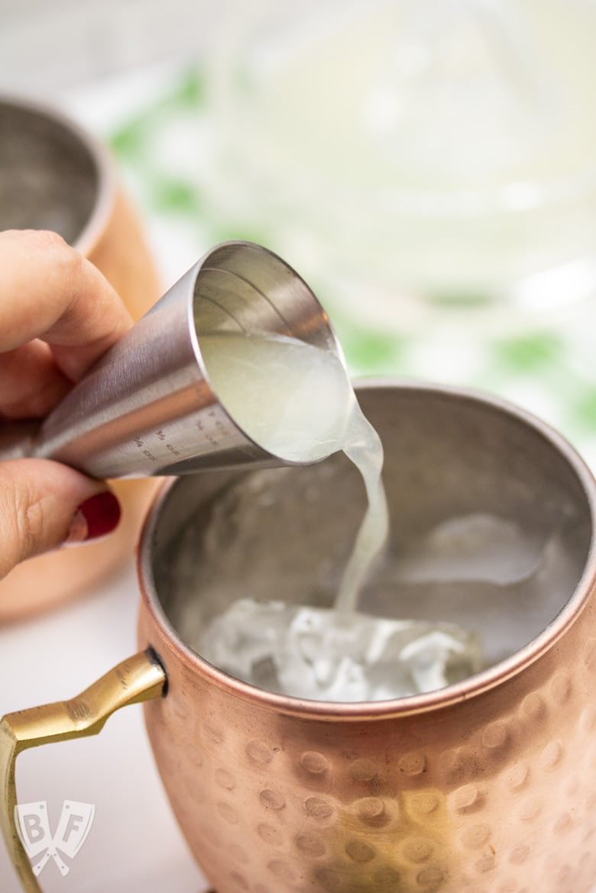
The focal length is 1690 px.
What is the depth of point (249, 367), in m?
0.280
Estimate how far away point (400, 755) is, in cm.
24.8
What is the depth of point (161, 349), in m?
0.257
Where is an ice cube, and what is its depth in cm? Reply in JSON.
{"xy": [336, 652], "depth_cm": 31.0}
